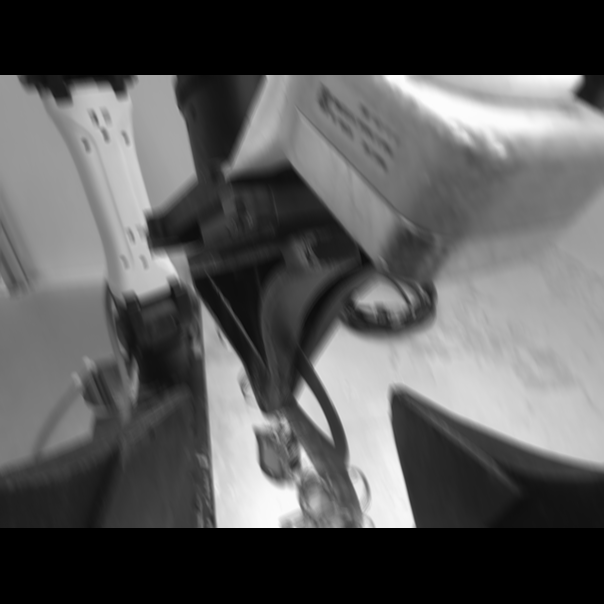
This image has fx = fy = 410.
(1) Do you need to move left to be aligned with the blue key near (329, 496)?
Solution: No.
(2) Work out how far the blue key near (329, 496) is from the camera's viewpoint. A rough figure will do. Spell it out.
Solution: Eight inches.
